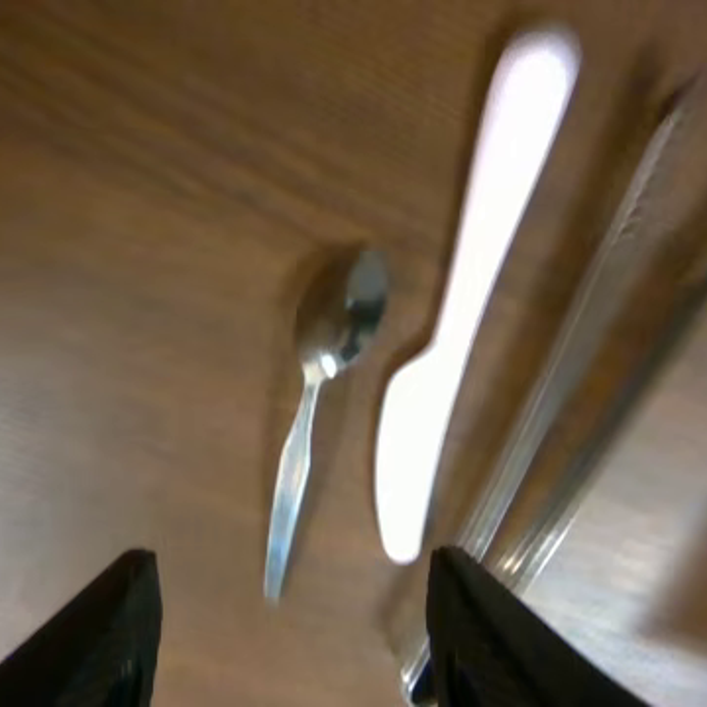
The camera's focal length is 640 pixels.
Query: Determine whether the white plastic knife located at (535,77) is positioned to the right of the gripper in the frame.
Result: yes
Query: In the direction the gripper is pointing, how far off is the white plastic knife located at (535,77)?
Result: About 12.5 cm, forward only.
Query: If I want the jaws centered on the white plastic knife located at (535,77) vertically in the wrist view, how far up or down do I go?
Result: About 6.4 cm up.
